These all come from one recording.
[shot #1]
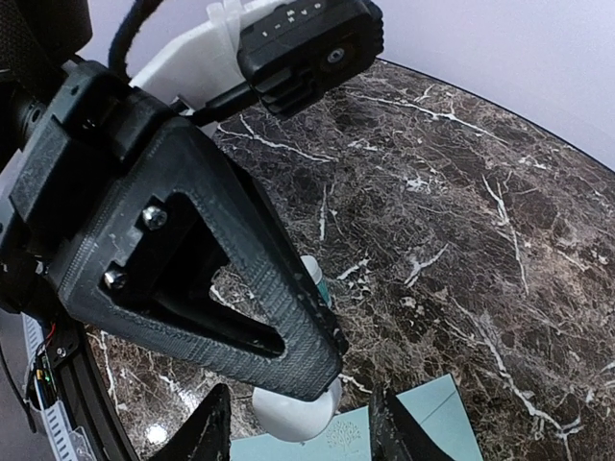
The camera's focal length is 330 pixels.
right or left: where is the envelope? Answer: Right
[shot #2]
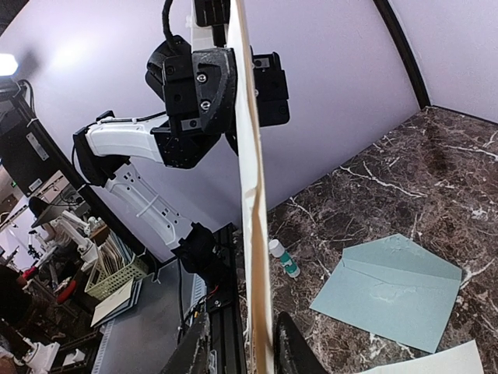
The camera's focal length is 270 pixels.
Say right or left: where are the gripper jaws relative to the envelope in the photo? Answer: Left
